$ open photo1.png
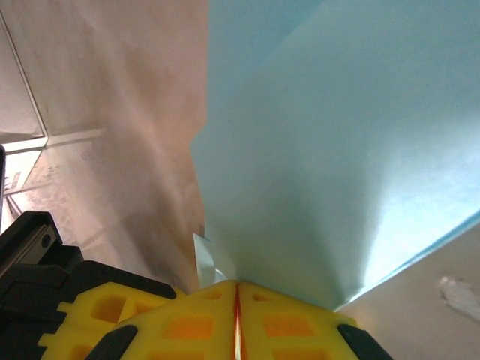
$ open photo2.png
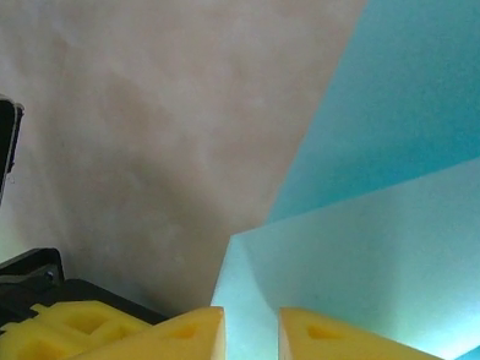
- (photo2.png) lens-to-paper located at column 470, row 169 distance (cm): 9.2
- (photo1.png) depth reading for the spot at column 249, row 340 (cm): 5.9
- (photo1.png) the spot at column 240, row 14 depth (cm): 6.6
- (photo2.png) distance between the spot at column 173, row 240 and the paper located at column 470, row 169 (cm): 9.3
